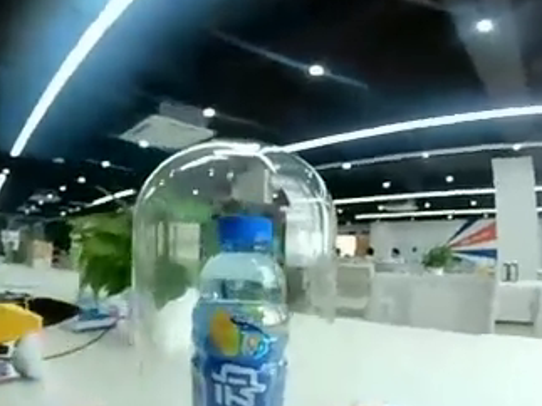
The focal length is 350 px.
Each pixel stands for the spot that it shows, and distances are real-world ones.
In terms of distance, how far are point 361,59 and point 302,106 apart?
96.7 centimetres

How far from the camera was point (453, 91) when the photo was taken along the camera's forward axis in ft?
10.70

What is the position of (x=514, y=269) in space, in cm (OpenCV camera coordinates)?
(242.5, 55.3, 288.4)

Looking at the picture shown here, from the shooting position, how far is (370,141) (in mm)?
4532

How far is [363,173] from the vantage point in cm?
535.2

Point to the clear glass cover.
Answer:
(232, 205)

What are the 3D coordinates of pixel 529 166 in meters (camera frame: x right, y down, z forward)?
(3.767, -0.649, 4.179)

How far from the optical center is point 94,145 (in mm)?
4412

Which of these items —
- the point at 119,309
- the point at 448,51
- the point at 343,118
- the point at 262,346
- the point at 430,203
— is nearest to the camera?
the point at 262,346

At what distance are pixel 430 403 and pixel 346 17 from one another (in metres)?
2.82

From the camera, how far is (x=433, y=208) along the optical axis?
5.02 metres

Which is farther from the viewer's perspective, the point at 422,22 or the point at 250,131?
the point at 250,131

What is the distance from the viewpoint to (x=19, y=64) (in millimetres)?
2640

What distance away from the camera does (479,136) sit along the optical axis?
13.681 feet

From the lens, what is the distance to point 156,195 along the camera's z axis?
8.63 inches

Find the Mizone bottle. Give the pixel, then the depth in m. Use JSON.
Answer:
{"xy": [240, 368], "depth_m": 0.214}

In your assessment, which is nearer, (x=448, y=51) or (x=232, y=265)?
(x=232, y=265)

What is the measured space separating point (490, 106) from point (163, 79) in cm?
353.2

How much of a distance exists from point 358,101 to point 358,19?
1191 millimetres
